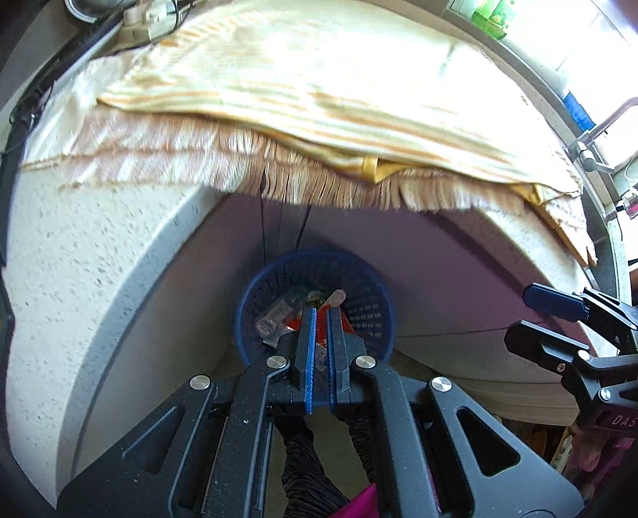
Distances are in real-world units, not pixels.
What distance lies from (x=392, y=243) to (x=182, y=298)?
262 millimetres

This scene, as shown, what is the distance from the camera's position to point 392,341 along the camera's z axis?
1.202ft

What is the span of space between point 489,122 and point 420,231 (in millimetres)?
146

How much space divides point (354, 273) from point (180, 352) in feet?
1.022

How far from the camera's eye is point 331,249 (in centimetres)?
43.0

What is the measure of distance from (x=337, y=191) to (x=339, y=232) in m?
0.204

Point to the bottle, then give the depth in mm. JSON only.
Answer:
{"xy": [278, 314], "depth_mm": 514}

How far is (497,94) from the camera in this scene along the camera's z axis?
0.225m

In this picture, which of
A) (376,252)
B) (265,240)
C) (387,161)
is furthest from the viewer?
(265,240)

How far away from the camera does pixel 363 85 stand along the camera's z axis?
0.163 m

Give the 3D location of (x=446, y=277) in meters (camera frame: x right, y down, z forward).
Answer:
(0.170, 0.034, 0.302)

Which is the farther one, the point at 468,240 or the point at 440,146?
the point at 468,240

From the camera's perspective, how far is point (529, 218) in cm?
17.9

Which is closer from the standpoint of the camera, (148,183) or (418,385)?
(418,385)

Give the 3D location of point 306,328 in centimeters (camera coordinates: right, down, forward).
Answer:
(-0.6, 3.1, 9.8)

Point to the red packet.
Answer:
(295,325)

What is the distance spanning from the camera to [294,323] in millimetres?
518

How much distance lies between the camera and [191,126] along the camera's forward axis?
0.423 ft

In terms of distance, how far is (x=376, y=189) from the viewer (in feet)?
0.555
